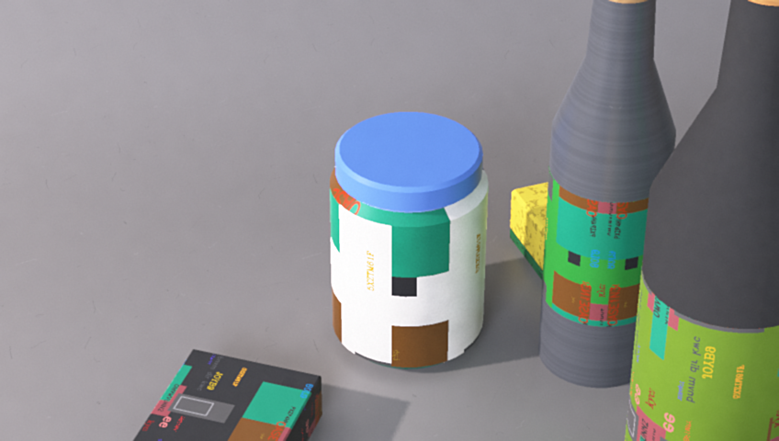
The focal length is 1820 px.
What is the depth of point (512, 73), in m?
1.198
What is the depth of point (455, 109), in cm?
116.0
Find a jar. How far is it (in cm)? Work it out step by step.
Location: (408, 239)
Opposite edges: (409, 112), (409, 368)
Size in the image = 368 - 112 = 256 px
Real size ≈ 13.2 cm
Depth = focal length · real size / size in the image = 1820 · 13.2 / 256 = 93.8 cm
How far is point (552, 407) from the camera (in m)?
0.922
